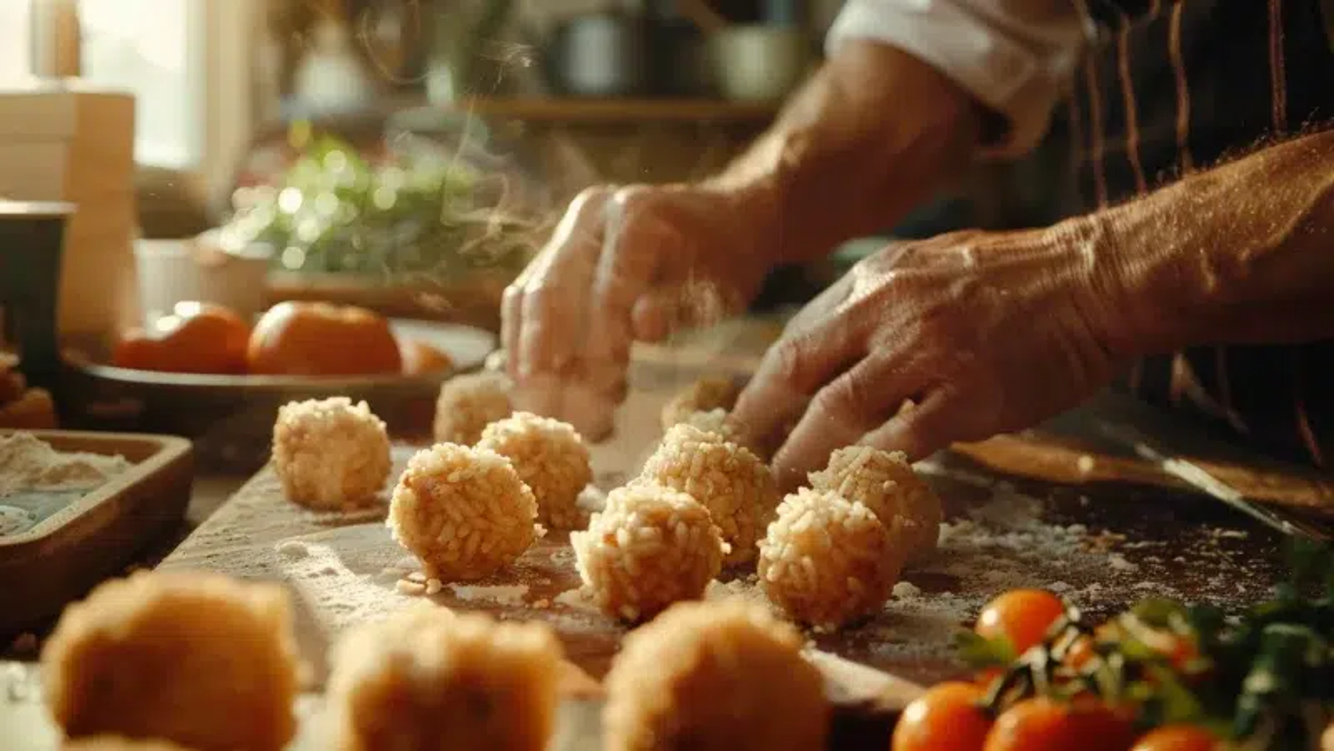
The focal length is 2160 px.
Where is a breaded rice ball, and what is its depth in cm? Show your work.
Location: (647, 551)
Endpoints: (579, 576), (716, 526)
Size in the image = sqrt((716 - 579)^2 + (576 - 526)^2) = 146 px
True size: about 5.4 cm
Distance = focal length * true size / size in the image = 2160 * 5.4 / 146 = 79.9 cm
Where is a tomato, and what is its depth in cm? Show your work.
Location: (322, 341)
Endpoints: (250, 339), (397, 344)
Size in the image = sqrt((397 - 250)^2 + (344 - 339)^2) = 147 px
True size: about 7.4 cm
Distance = focal length * true size / size in the image = 2160 * 7.4 / 147 = 108.7 cm
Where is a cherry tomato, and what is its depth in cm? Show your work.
Location: (1021, 618)
Endpoints: (974, 628), (1064, 606)
Size in the image = sqrt((1064 - 974)^2 + (628 - 606)^2) = 93 px
True size: about 3.2 cm
Distance = focal length * true size / size in the image = 2160 * 3.2 / 93 = 74.3 cm
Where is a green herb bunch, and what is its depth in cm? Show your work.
Location: (381, 217)
Endpoints: (237, 201), (531, 234)
Size in the image = sqrt((531 - 237)^2 + (234 - 201)^2) = 296 px
True size: about 24.0 cm
Distance = focal length * true size / size in the image = 2160 * 24.0 / 296 = 175.1 cm
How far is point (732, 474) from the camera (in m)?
0.895
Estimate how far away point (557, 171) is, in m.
2.412
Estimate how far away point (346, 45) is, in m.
2.283
